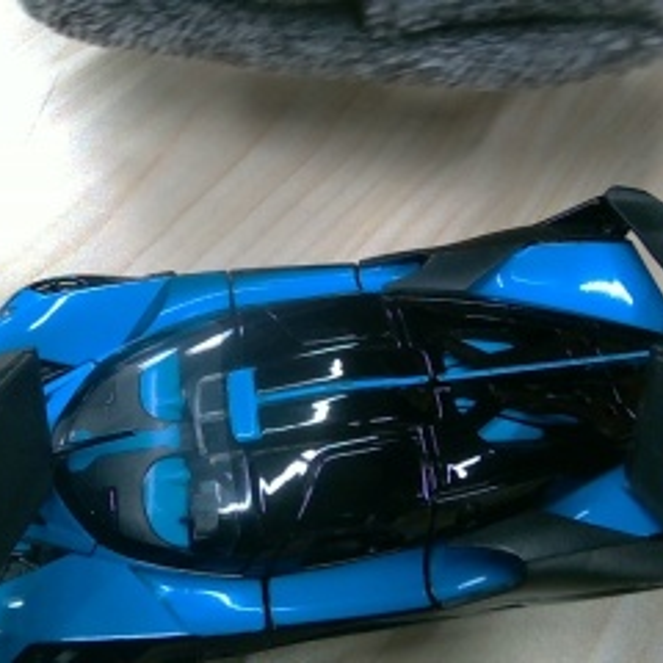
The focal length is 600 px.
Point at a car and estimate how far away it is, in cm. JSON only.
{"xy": [341, 429], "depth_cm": 8.7}
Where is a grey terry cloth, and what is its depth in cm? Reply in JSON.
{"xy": [487, 45], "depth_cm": 13.4}
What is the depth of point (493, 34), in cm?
13.4
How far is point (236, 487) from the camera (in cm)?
8.7
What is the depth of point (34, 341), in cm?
10.5
